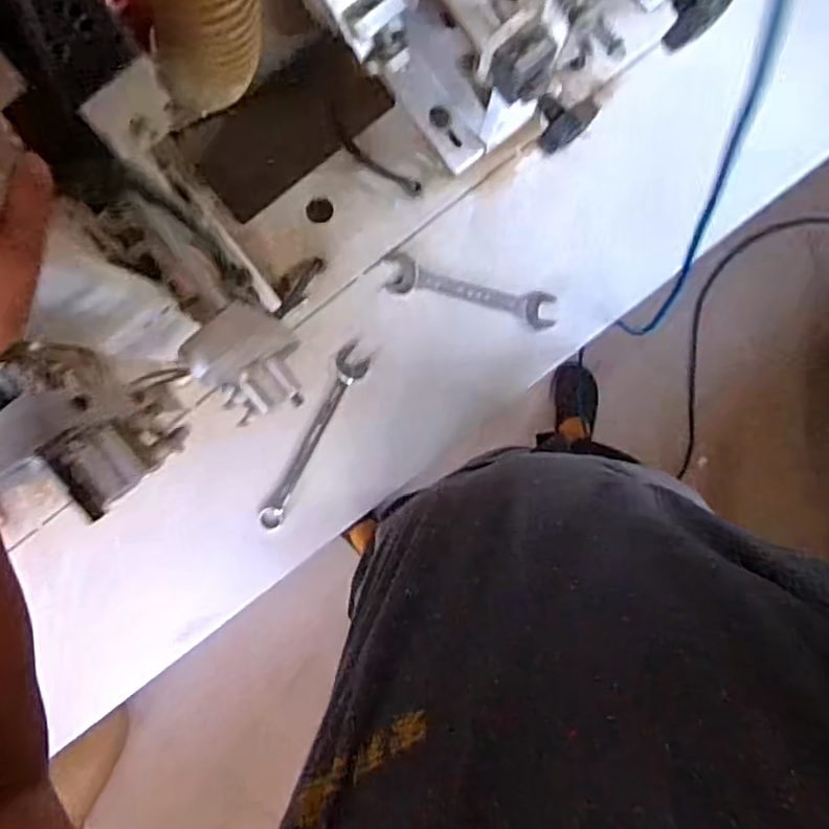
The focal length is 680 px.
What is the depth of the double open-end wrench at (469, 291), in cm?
94.1
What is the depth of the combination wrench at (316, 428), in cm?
94.9
